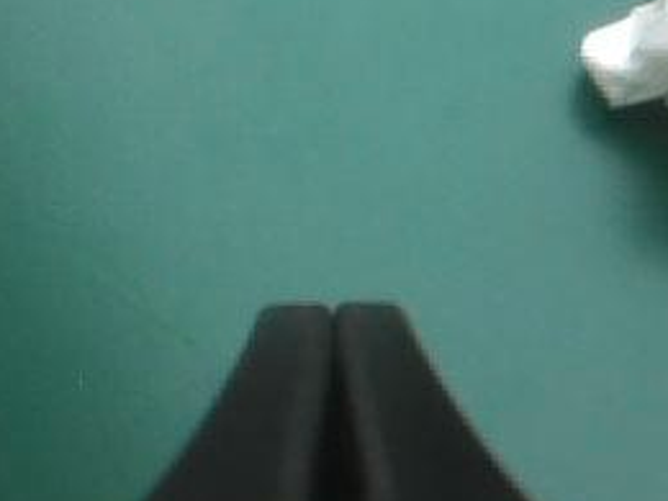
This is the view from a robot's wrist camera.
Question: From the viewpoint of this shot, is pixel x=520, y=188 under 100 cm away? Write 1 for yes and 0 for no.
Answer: 1

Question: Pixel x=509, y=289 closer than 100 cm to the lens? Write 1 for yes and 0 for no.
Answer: 1

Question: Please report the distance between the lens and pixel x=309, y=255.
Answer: Depth: 52.3 cm.

